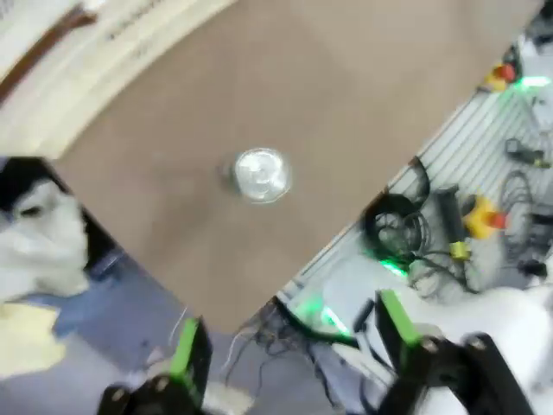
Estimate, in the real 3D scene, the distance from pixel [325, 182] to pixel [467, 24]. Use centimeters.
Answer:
~44.8 cm
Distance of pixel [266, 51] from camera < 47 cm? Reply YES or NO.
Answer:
YES
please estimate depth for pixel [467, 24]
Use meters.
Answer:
~0.443 m
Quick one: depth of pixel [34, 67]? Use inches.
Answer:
~5.8 in
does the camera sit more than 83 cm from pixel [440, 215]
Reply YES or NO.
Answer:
NO
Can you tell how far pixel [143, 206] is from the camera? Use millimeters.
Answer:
~374 mm
